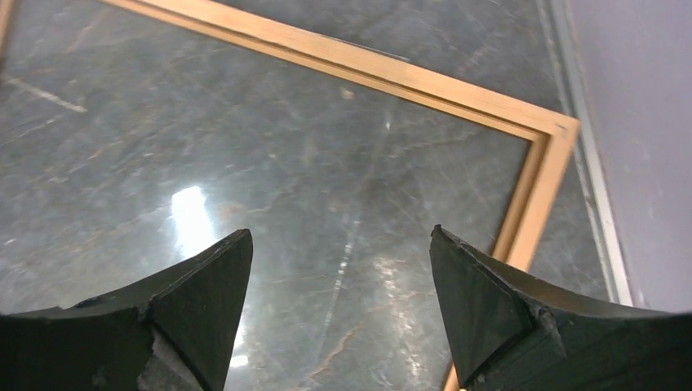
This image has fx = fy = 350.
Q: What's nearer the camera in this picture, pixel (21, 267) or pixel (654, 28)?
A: Pixel (654, 28)
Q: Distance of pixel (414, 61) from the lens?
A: 255 millimetres
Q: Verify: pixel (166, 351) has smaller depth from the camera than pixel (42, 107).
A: Yes
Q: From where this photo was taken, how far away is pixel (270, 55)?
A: 258 millimetres
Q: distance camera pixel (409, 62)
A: 255 millimetres
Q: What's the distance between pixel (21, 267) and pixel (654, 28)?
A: 472 millimetres
